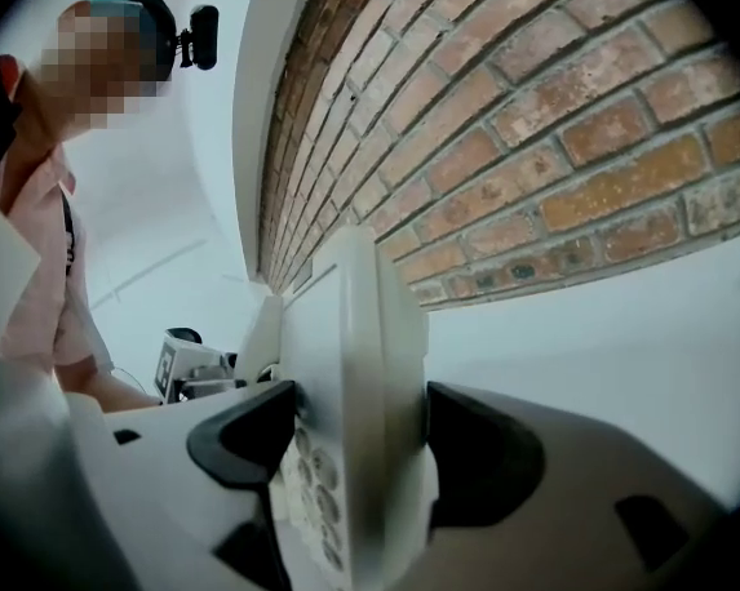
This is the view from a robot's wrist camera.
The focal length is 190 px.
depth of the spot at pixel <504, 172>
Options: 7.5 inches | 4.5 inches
7.5 inches
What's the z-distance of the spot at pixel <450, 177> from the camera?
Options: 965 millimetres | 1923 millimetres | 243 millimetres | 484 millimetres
243 millimetres
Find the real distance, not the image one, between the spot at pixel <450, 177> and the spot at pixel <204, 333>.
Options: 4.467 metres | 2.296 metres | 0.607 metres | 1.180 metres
2.296 metres
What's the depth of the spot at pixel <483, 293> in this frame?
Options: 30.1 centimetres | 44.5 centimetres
30.1 centimetres
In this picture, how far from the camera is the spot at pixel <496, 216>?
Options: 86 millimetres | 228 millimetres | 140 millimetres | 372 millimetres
228 millimetres
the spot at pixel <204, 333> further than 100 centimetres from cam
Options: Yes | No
Yes
